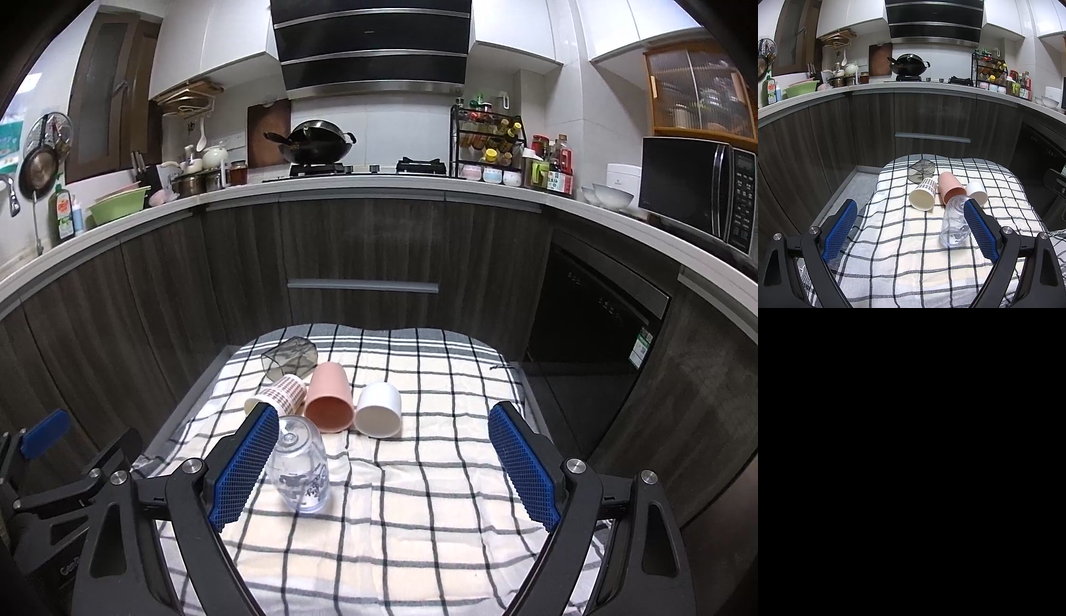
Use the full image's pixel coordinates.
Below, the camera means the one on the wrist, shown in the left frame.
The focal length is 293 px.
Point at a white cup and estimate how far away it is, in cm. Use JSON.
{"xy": [379, 408], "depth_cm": 39.0}
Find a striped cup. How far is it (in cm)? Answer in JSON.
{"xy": [280, 398], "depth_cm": 40.1}
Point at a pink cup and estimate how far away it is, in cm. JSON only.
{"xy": [328, 396], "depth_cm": 39.5}
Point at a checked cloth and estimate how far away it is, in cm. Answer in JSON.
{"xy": [426, 497], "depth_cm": 32.6}
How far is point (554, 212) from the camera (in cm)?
86.4
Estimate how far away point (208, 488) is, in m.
0.061
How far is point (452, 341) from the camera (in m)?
0.650
